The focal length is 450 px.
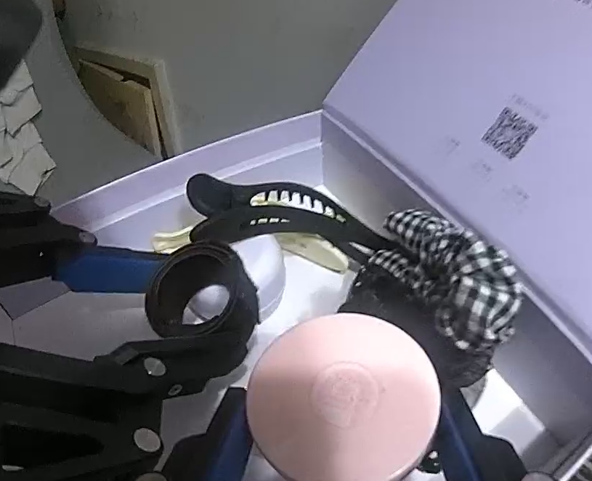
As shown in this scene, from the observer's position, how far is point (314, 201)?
0.223m

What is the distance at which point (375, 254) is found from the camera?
20.9 cm

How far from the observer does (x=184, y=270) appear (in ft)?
0.585

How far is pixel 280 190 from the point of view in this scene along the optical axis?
8.52 inches

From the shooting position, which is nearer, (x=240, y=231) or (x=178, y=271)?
(x=178, y=271)

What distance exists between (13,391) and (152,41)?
753 mm

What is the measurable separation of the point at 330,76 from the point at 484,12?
320 mm

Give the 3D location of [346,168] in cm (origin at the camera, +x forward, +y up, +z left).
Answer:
(25.8, 4.2, -2.9)

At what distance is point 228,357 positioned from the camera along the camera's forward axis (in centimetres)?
15.7

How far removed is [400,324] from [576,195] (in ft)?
0.284

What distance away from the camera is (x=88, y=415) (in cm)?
10.4

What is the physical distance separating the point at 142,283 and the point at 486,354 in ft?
0.450

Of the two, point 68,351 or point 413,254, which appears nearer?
point 413,254

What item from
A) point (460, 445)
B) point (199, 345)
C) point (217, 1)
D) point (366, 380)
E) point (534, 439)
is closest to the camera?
point (460, 445)

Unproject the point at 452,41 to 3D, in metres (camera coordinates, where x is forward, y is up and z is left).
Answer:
(0.201, 0.103, -0.076)

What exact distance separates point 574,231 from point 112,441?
168 mm

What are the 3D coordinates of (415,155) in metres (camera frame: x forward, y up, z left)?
(0.208, 0.042, -0.057)

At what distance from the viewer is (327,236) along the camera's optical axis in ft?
0.747

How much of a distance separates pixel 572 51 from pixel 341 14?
0.329 meters

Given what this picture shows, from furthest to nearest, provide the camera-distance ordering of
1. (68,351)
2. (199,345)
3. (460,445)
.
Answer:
(68,351) > (199,345) > (460,445)

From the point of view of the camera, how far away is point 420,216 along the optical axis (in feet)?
0.623

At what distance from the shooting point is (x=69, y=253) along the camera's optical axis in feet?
0.492

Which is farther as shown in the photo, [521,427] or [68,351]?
[68,351]
